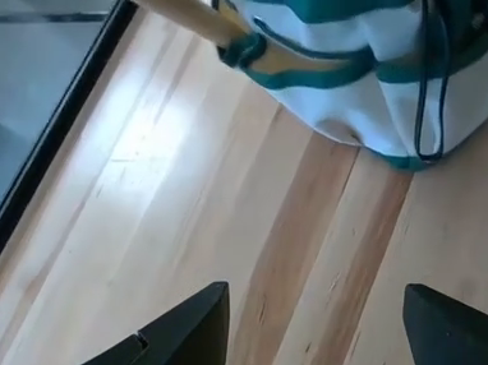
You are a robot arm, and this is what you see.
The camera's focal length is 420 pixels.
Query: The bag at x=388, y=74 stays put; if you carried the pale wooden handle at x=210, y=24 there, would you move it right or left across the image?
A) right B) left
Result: A)
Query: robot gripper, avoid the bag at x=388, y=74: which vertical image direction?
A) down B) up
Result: A)
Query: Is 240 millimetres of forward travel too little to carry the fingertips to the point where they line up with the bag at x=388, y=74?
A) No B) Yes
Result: A)
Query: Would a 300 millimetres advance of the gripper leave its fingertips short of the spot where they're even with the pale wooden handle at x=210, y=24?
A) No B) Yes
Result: A)
